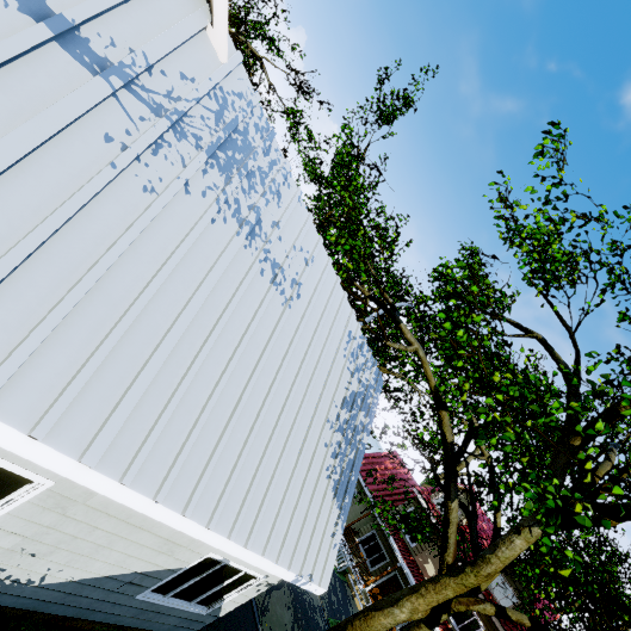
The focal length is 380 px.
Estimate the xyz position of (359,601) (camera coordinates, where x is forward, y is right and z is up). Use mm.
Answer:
(21317, 2422, -16091)

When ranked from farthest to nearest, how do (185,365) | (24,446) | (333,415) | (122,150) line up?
1. (333,415)
2. (185,365)
3. (122,150)
4. (24,446)

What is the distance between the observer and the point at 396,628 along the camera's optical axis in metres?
21.8

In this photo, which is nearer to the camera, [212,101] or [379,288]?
[212,101]

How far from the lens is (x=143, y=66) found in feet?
12.0

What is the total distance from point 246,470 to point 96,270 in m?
3.31

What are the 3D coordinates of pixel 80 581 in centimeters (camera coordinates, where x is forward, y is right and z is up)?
(505, -321, -362)

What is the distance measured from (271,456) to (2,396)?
3723mm

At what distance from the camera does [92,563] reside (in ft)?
16.2

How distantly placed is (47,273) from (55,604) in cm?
511

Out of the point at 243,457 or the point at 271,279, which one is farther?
the point at 271,279

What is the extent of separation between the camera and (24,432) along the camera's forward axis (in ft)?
9.33

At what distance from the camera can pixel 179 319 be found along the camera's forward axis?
408 centimetres

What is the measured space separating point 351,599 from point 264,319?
72.5 ft

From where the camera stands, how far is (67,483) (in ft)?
13.0

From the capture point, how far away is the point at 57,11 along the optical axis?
303 centimetres

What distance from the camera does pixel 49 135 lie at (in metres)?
2.94

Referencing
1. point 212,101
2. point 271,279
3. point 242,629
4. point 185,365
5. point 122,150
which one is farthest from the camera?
point 242,629

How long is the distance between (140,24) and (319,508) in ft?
24.5

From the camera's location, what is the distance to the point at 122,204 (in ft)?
11.6

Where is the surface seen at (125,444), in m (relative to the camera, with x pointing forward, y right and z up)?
(3.59, -1.83, -1.24)

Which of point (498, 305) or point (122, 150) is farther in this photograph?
point (498, 305)

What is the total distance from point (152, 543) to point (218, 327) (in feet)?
10.6
